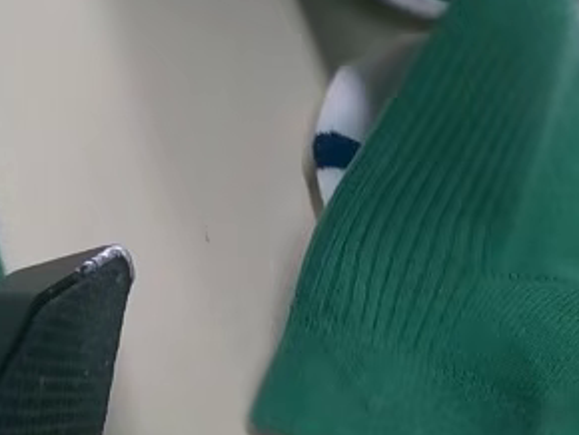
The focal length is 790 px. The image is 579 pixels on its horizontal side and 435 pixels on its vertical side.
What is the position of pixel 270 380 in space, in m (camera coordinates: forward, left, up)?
(0.139, 0.003, -0.029)

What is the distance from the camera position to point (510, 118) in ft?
0.484

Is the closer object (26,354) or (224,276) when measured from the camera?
(26,354)

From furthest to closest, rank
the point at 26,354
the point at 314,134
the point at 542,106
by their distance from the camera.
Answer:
the point at 314,134 → the point at 542,106 → the point at 26,354

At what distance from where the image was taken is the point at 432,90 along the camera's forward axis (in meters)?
0.150

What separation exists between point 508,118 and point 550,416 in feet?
0.187

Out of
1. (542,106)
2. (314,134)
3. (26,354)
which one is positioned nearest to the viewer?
(26,354)

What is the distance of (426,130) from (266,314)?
4.7 centimetres

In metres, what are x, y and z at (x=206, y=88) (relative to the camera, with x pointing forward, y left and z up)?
(0.172, 0.018, 0.028)

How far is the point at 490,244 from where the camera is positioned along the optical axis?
0.149m

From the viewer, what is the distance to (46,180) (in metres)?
0.145

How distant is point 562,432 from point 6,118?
0.119 metres

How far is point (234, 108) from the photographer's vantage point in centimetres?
17.2

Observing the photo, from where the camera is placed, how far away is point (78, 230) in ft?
0.470

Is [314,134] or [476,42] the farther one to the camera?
[314,134]

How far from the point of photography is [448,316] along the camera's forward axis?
15.0 centimetres

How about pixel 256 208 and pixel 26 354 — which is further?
pixel 256 208

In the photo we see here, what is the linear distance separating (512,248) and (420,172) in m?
0.023

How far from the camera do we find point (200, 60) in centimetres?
17.4

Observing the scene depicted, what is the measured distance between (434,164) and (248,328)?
47 mm

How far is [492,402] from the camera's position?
0.485 feet

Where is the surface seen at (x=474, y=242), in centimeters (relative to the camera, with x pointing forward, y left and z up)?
(14.9, -3.5, -0.5)

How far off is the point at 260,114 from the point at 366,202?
0.123 feet
